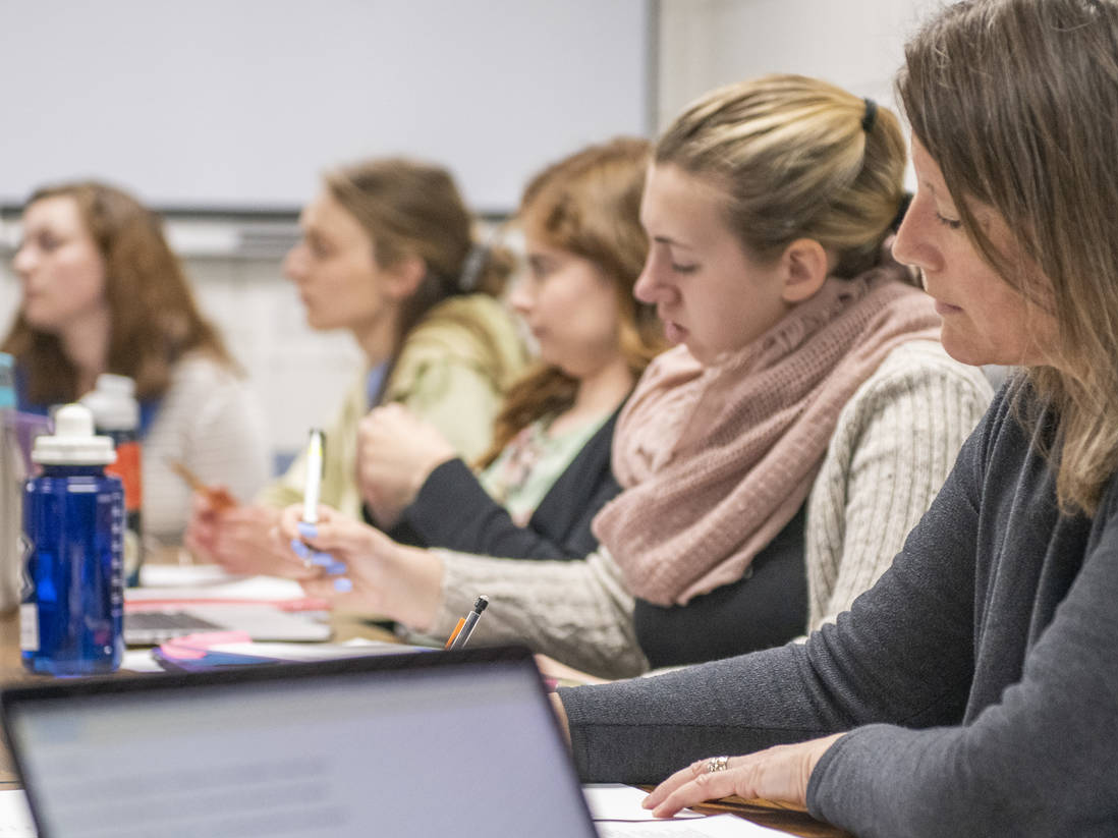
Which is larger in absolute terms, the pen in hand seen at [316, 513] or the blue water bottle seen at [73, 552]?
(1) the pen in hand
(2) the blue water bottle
2
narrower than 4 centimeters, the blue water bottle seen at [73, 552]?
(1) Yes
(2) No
2
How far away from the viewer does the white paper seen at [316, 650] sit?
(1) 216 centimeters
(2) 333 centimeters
1
